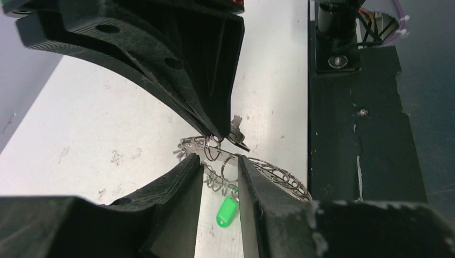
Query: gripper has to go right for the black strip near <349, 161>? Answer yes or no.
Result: Yes.
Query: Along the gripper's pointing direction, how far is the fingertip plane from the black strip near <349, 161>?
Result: About 93 mm.
